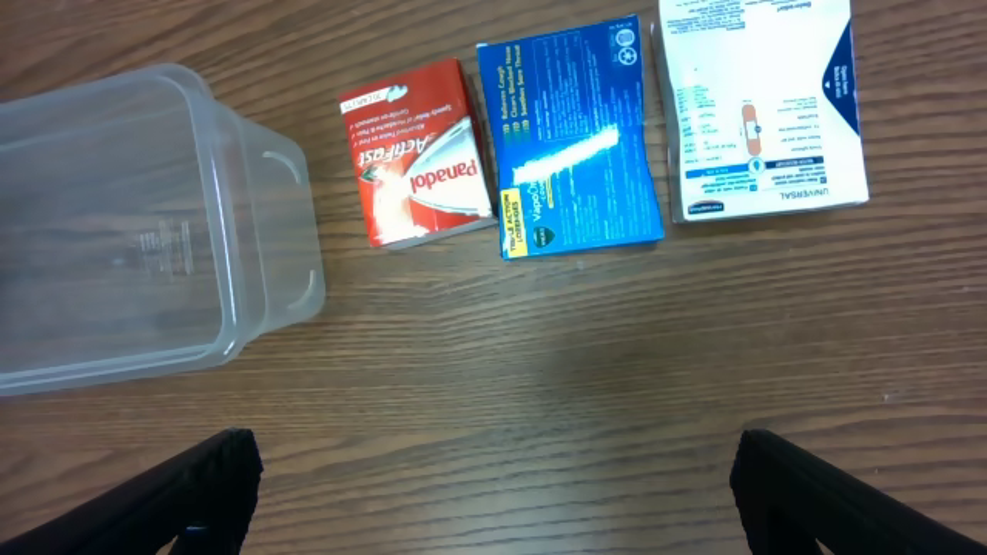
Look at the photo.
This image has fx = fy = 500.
### Which way — right or left — should the gripper move to back off from the blue box near 569,136?
left

### Is the red Panadol box near 418,154 too far for the gripper's fingertips, given they can travel 50cm at most?
no

### For the white box near 759,105, the stationary target, which direction must the blue box near 569,136 be moved horizontally in the image?
right

### Which way in the image should the gripper move, vertically, to close in on the white box near 759,105? Reply with up or down.
up

